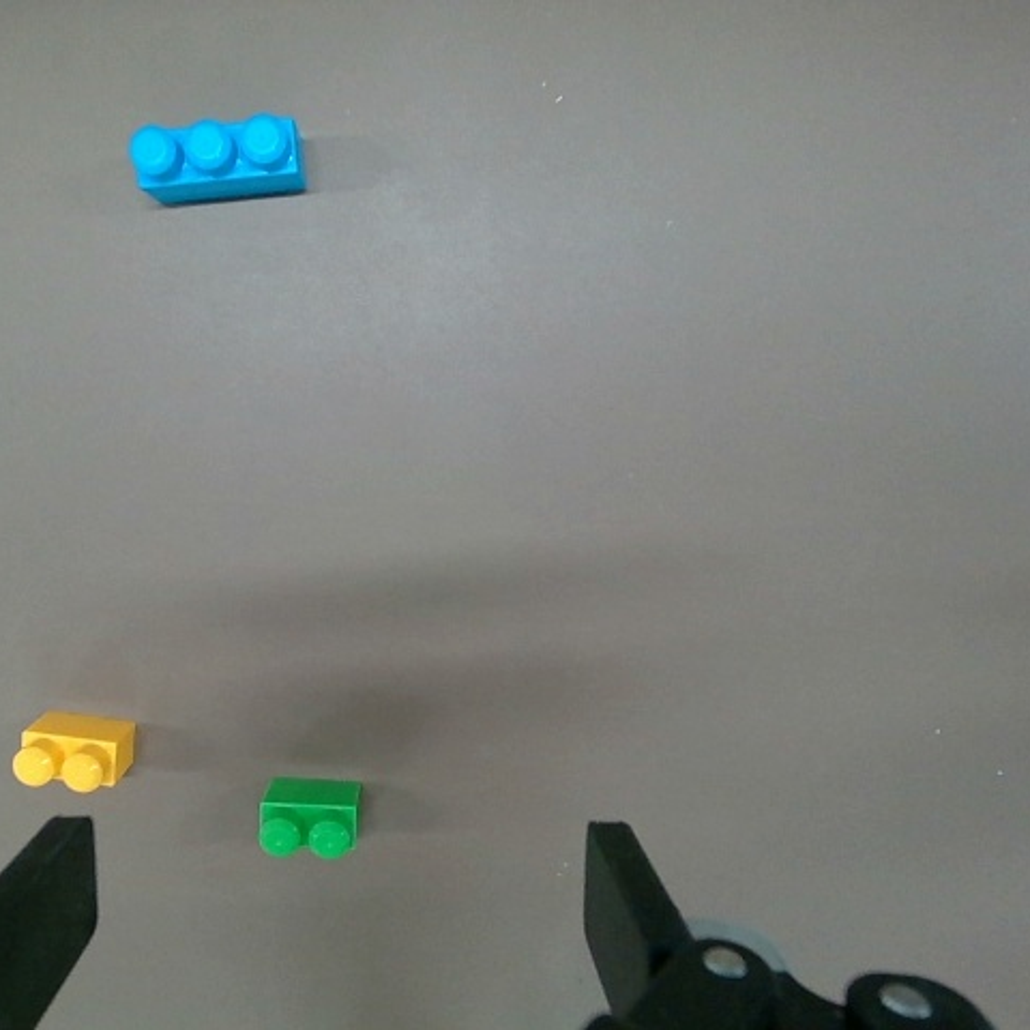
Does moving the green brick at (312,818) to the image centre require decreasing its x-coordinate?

no

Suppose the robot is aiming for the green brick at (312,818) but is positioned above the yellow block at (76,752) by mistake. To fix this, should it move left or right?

right

